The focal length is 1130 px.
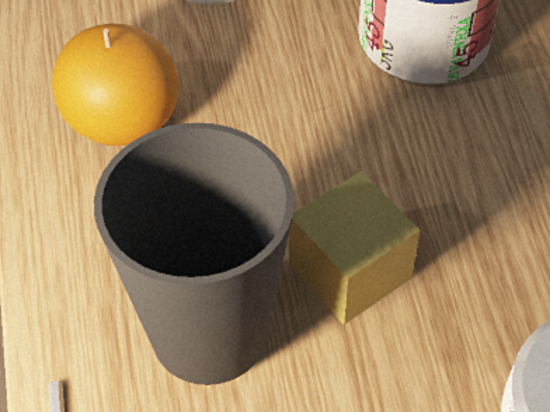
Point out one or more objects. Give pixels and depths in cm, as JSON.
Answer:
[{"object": "block", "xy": [352, 247], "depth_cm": 50.4}]

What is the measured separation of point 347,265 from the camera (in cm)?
49.8

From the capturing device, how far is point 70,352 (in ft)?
1.715

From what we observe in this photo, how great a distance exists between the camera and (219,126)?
460 millimetres

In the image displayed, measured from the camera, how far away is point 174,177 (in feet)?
1.570

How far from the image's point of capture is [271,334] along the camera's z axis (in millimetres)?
527

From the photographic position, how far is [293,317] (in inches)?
20.94
